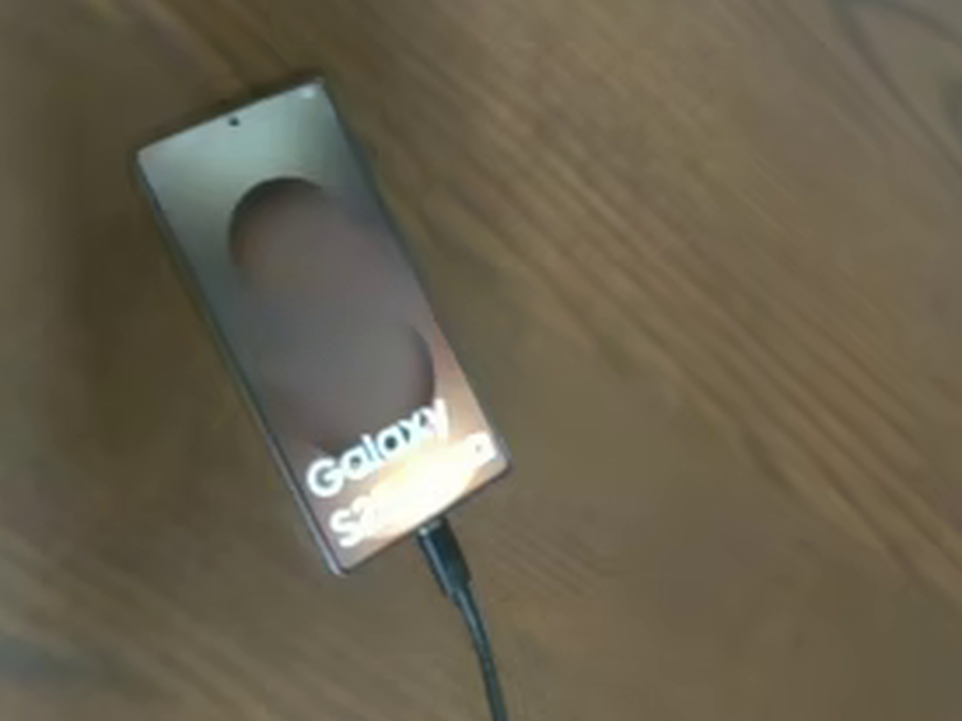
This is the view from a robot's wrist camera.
<question>Depth reading at the phone?</question>
<answer>40.1 cm</answer>
<question>Before the grasp: does the phone fit within a 12 cm grip aperture? (yes/no)</question>
<answer>Yes</answer>
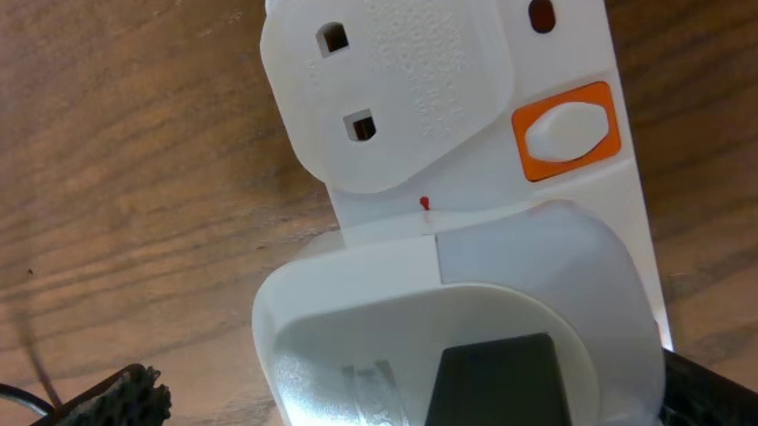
<question>Depth reading at the orange switch?</question>
<answer>8.9 cm</answer>
